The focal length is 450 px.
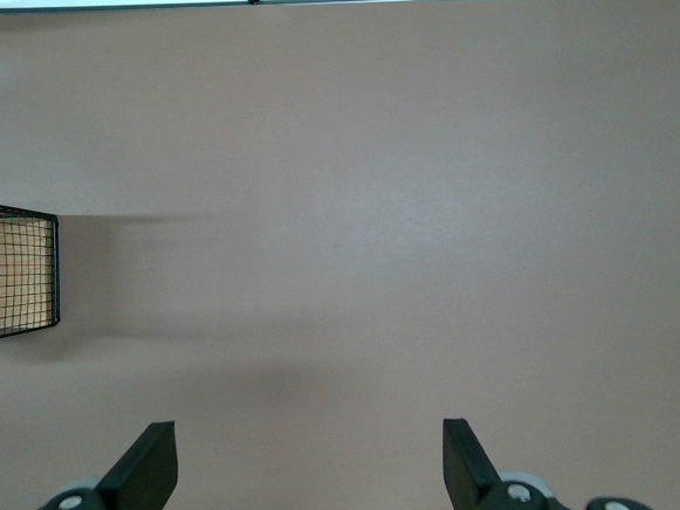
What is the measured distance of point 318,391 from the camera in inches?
25.06

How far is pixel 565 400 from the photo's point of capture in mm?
632

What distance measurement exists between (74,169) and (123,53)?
17.9cm

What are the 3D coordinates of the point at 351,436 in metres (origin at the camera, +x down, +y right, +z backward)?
(0.258, 0.016, -0.635)

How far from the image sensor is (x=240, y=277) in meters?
0.639

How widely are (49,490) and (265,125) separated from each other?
0.609m

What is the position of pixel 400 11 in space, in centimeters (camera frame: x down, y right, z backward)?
(-34.3, 8.5, -63.8)

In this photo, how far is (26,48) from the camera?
25.39 inches

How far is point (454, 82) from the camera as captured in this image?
2.088 ft

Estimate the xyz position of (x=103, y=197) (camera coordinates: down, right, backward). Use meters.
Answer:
(-0.082, -0.336, -0.642)

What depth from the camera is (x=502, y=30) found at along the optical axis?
63.6 centimetres

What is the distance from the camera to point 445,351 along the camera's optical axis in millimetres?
634

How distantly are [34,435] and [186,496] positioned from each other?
0.776 ft

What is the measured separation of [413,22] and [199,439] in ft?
2.176

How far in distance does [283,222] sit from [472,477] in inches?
21.52

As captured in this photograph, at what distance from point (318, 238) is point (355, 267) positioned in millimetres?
65

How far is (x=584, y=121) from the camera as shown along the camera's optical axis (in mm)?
634

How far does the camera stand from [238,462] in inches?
25.09
